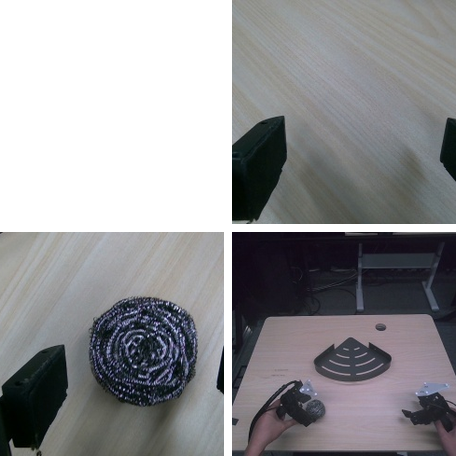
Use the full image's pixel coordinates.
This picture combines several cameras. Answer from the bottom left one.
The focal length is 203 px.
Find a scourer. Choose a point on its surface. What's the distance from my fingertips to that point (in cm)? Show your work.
Where the fingertips would meet: at (142, 357), depth ~ 11.4 cm
Scourer: at (143, 349), depth ~ 9.7 cm
Forward = object depth - fingertip depth = 9.7 - 11.4 = -1.7 cm
Right of the fingertips ~ -0.1 cm
Down from the fingertips ~ -0.5 cm
Total distance = sqrt(forward**2 + right**2 + down**2) = sqrt((-1.7)**2 + (-0.1)**2 + (-0.5)**2) = 1.8 cm
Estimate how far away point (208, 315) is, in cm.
14.0
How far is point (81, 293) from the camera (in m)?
0.14
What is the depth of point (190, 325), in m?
0.10
